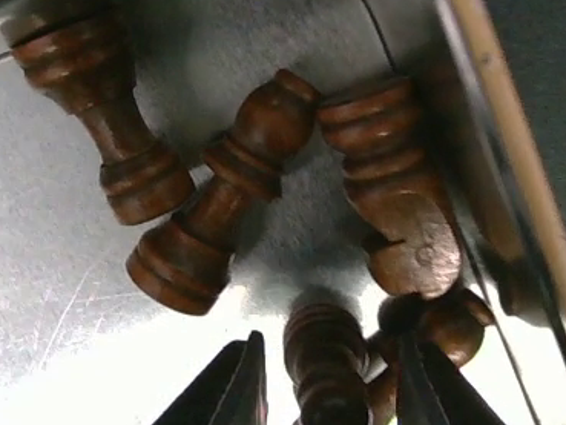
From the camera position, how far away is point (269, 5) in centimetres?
10.7

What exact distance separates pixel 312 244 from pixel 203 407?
0.052 m

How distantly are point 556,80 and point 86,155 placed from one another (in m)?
0.090

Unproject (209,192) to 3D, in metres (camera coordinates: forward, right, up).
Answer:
(0.102, -0.012, 0.003)

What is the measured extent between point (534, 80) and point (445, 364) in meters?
0.061

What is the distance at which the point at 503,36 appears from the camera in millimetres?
109

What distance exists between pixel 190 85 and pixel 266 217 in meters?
0.028

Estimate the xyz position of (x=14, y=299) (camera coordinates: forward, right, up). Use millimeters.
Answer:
(119, -50, -16)

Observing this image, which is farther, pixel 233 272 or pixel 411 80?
pixel 233 272

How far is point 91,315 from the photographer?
0.394 ft

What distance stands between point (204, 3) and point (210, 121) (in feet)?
0.069

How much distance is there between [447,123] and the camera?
0.096 meters

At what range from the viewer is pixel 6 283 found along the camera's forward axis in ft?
0.386

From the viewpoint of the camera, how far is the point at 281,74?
3.96 inches

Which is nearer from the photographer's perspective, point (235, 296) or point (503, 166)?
point (503, 166)

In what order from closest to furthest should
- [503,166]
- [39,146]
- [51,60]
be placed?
1. [503,166]
2. [51,60]
3. [39,146]

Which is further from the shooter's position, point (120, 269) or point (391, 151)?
point (120, 269)

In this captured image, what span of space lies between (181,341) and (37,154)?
0.045m

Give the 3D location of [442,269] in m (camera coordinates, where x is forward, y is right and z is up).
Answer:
(0.104, 0.028, -0.010)

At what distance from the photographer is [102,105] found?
0.091 metres

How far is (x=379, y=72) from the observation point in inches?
4.34

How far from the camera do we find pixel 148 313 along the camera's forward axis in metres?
0.120

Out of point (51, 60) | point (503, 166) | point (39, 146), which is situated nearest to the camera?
point (503, 166)
